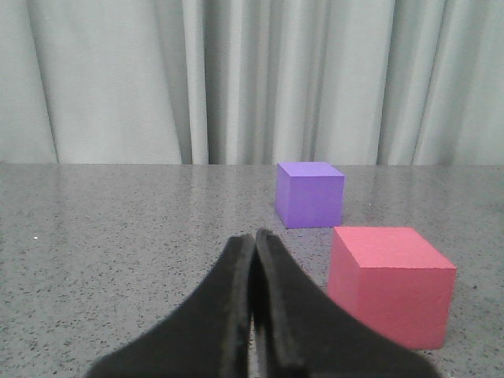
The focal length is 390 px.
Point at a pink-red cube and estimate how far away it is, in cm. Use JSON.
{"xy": [390, 279], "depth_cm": 23.2}
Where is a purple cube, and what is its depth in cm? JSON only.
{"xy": [309, 201], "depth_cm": 41.4}
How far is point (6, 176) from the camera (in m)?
0.56
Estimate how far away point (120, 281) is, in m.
0.31
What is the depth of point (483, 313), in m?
0.29
